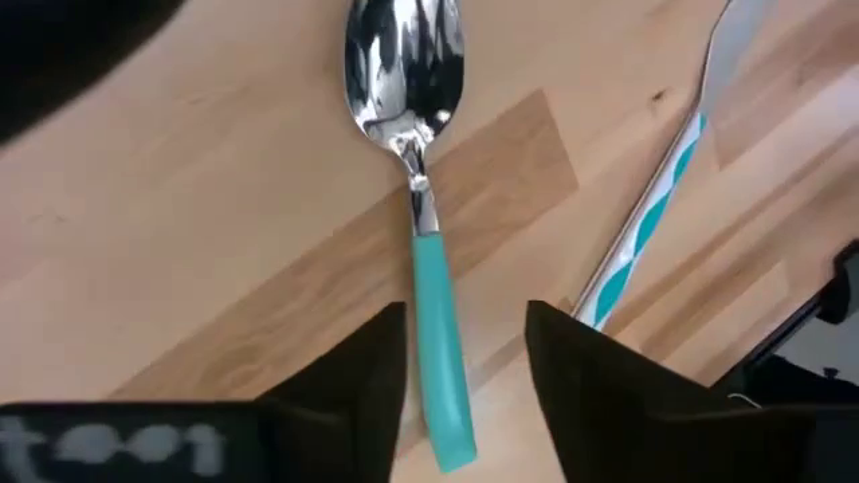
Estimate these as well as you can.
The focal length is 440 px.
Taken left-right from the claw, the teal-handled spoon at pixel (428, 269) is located 1.2 cm to the left.
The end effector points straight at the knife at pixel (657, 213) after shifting 8.9 cm to the right and 0.3 cm up.
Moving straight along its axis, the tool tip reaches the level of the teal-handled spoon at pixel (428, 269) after 4.4 cm.
